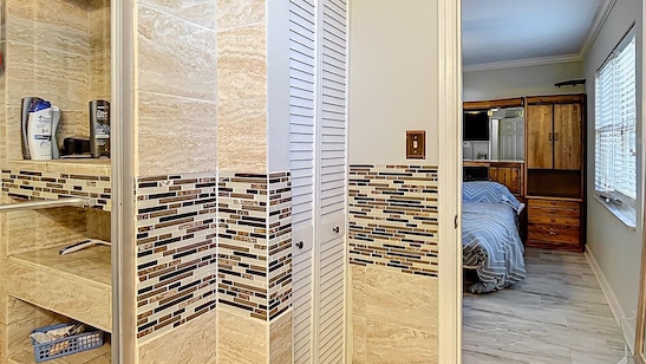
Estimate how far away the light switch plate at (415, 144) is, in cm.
171.0
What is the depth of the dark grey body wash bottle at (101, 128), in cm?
120.4
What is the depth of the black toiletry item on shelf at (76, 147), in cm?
134.5
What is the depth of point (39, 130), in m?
1.423
